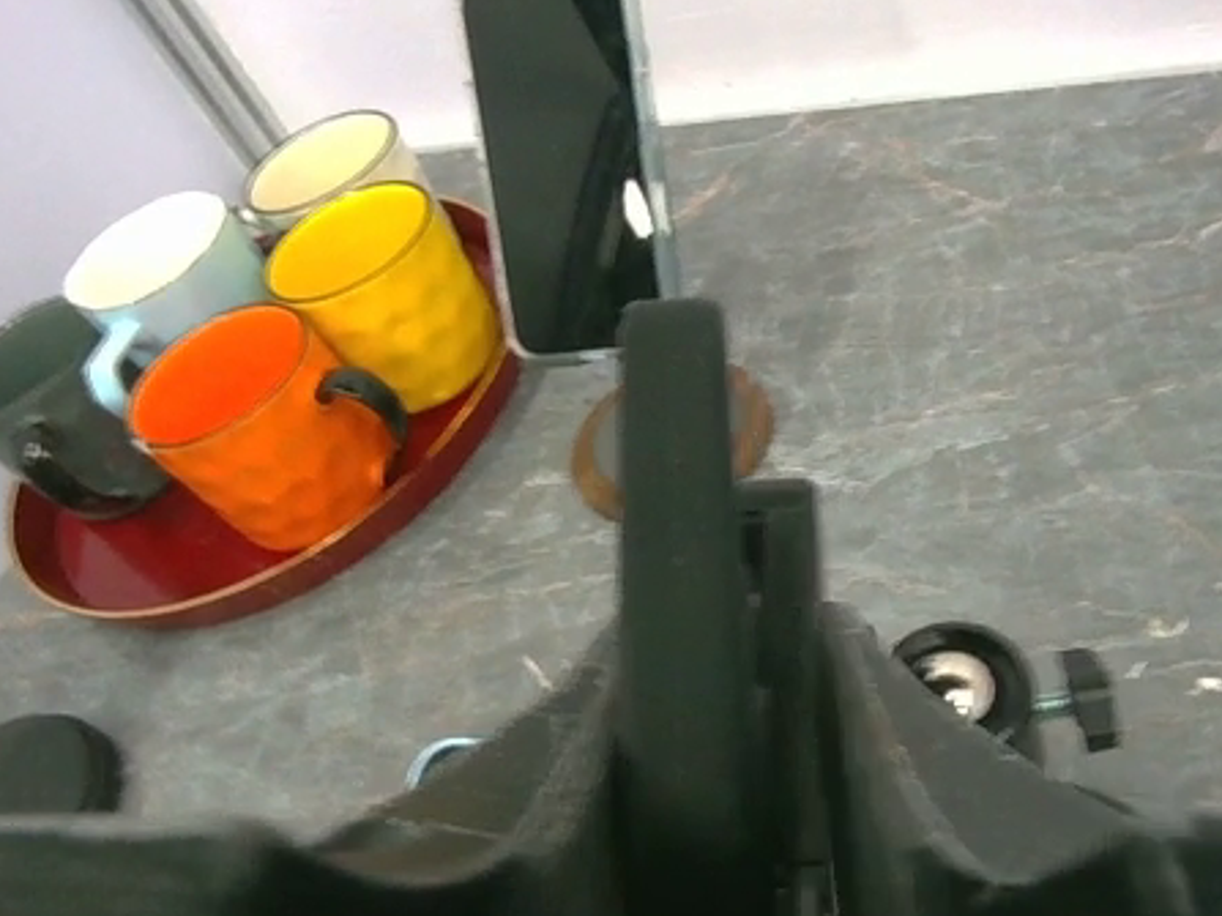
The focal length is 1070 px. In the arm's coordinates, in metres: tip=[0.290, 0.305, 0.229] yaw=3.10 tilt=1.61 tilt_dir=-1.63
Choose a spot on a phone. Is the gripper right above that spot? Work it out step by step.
Phone: pixel (553, 23)
Going straight down, the gripper lands at: (738, 627)
Error right in the picture: about -0.081 m
Error up in the picture: about 0.305 m
Picture right, in the arm's axes = (cos(yaw), sin(yaw)) = (cos(3.10), sin(3.10)) = (-0.999, 0.042)
Picture up, in the arm's axes = (-sin(yaw), cos(yaw)) = (-0.042, -0.999)
Move = error right * picture right + error up * picture up = -0.081 * (-0.999, 0.042) + 0.305 * (-0.042, -0.999) = (0.068, -0.308) m
Goal = tip + move = (0.290, 0.305) + (0.068, -0.308) = (0.358, -0.003) m
Distance to move = sqrt(0.068^2 + (-0.308)^2) = 0.315 m
Lined up (within 0.02 m)? 0.315 >= 0.02, so no
